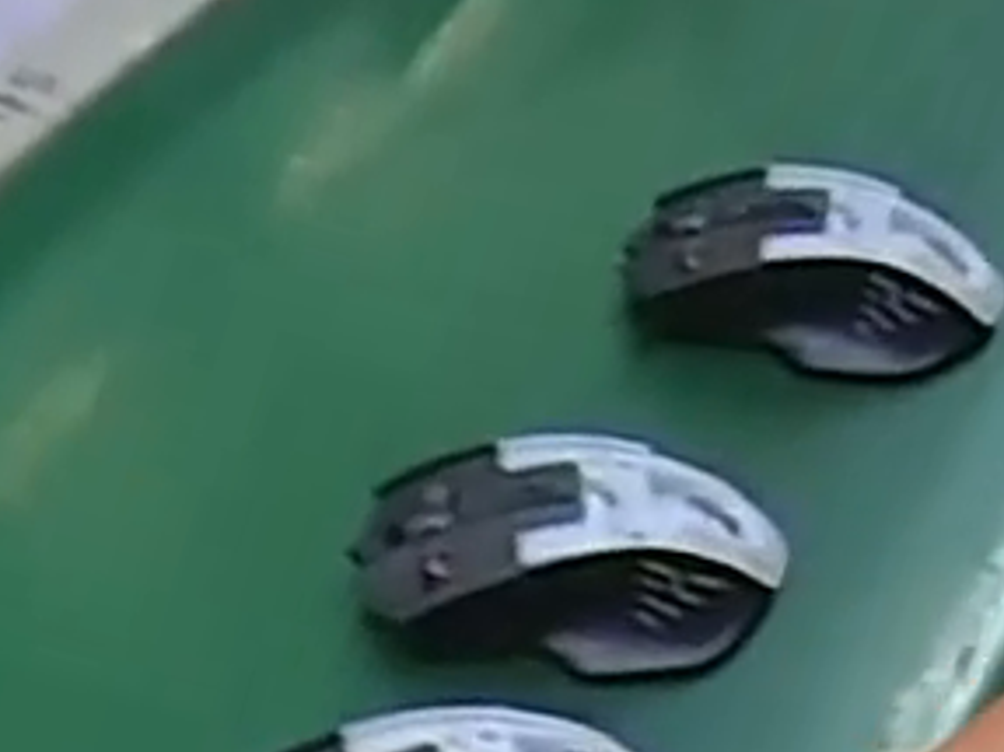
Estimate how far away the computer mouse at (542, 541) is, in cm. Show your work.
Opposite edges: (361, 524), (782, 584)
Real size ≈ 11.8 cm
Apparent size = √((782 − 361)² + (584 − 524)²) = 425 px
Focal length ≈ 2090 px
Depth = focal length × real size / apparent size = 2090 × 11.8 / 425 = 58.0 cm
